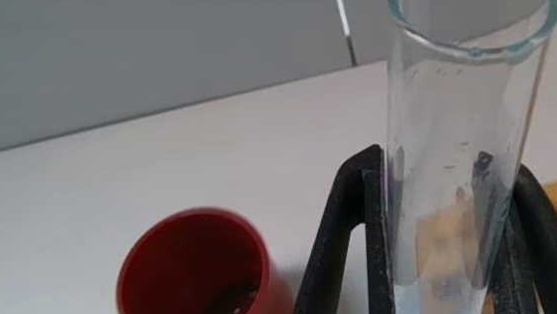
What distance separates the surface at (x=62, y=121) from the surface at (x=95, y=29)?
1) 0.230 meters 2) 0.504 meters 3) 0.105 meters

3

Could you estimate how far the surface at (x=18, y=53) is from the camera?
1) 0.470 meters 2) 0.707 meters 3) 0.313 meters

1

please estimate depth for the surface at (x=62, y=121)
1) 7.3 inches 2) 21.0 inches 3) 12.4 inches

2

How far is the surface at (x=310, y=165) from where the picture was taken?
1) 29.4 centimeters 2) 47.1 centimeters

2

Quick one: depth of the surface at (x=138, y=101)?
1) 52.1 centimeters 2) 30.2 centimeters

1

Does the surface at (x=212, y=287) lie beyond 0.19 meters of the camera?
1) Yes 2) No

1

